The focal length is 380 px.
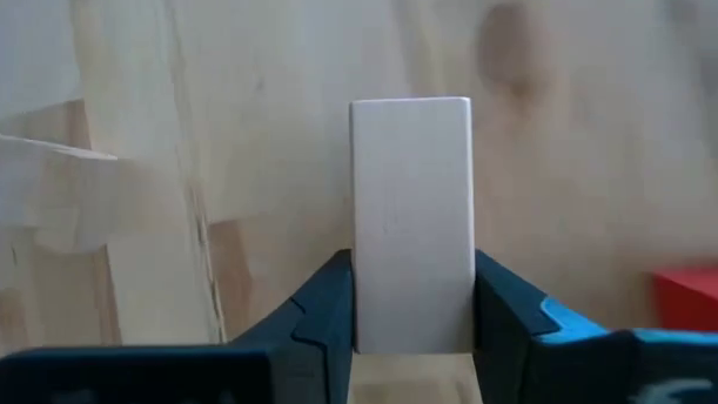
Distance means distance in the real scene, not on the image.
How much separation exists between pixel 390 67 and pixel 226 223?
3.19 inches

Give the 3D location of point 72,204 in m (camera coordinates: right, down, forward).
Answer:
(-0.115, 0.001, 0.154)

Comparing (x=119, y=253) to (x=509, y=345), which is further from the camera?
(x=119, y=253)

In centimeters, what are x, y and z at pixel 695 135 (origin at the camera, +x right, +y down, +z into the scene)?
(10.1, -2.0, 11.0)

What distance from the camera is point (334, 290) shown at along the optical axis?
8.0 centimetres

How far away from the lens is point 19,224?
160mm

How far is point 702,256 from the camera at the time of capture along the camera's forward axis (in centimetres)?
11.0

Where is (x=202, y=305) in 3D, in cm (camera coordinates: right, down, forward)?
(-5.9, 3.9, 14.3)

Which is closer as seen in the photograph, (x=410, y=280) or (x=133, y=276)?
(x=410, y=280)

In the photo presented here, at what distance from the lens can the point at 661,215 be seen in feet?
0.368

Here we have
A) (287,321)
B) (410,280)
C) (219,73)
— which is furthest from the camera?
(219,73)

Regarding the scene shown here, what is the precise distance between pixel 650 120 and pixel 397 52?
0.081 metres

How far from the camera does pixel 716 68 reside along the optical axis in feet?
0.356

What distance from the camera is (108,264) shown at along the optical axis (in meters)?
0.151

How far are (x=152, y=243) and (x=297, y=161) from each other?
0.218 ft

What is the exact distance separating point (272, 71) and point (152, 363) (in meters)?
0.118

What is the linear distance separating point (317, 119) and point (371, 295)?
0.070m

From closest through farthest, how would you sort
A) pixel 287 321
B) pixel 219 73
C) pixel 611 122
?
pixel 287 321 → pixel 611 122 → pixel 219 73

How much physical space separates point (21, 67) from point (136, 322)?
0.115 m

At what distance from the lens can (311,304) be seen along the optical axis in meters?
0.073

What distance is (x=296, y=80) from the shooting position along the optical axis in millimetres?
134

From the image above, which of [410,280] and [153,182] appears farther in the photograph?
[153,182]

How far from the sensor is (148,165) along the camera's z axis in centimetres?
14.7
